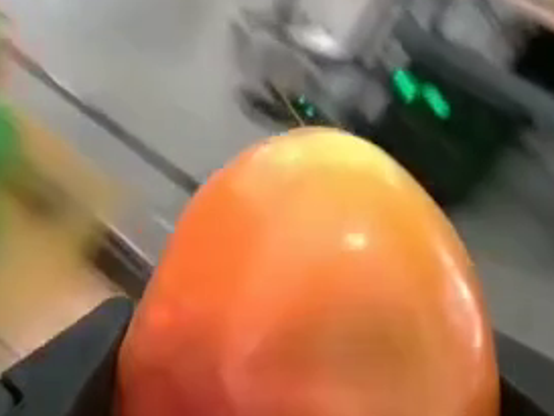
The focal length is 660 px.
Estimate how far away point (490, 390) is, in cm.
7.4
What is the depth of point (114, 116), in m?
2.47
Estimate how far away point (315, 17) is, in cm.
375.1
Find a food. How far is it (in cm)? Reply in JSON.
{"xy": [309, 412], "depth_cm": 6.8}
